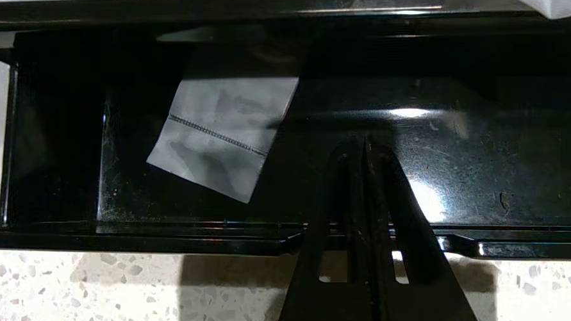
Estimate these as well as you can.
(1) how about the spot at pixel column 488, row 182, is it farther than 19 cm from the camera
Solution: nope
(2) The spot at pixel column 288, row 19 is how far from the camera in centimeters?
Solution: approximately 9.7 cm
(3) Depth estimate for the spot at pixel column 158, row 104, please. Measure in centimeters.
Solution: approximately 16.0 cm
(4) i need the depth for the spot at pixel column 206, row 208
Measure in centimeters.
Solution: approximately 15.6 cm
